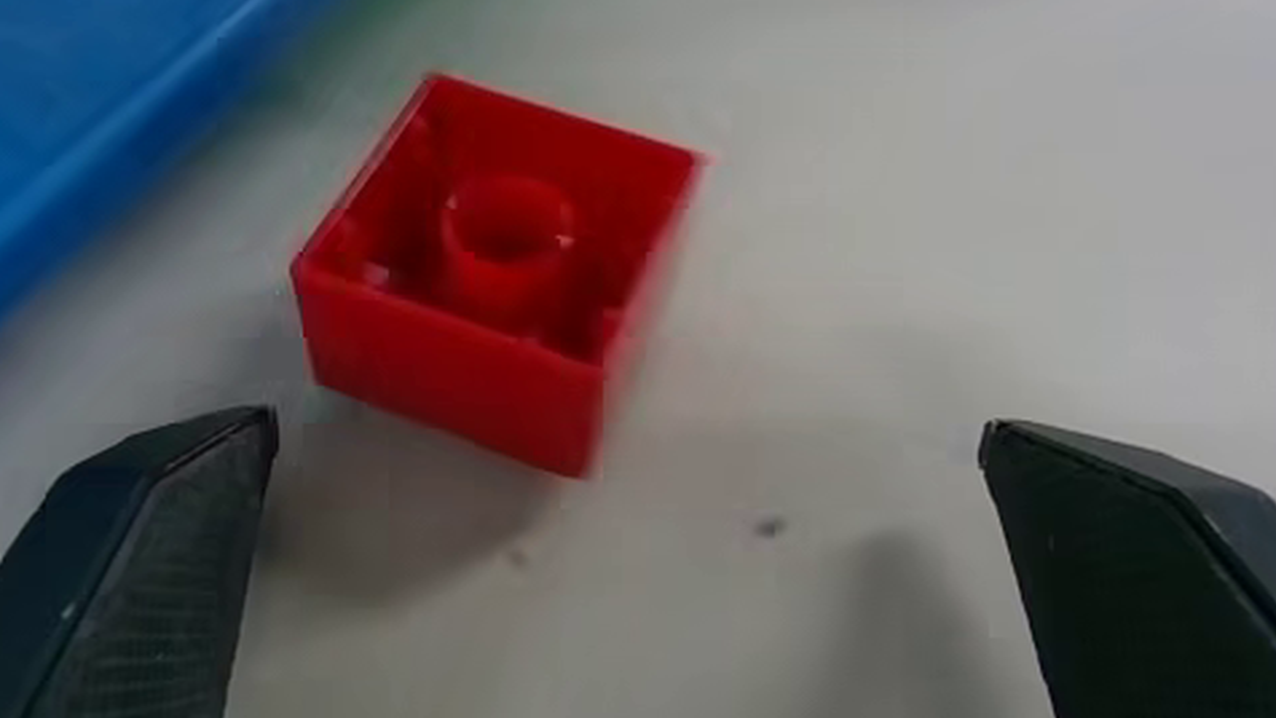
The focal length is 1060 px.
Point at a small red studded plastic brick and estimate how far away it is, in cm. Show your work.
Position in the image: (473, 279)
Edges: (421, 421), (536, 106)
Size in the image = √((536 − 421)² + (421 − 106)²) = 335 px
Actual size ≈ 3.7 cm
Distance from the camera = focal length × actual size / size in the image = 1060 × 3.7 / 335 = 11.7 cm
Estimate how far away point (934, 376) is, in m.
0.124
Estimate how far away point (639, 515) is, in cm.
11.5
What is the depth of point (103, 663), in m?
0.064
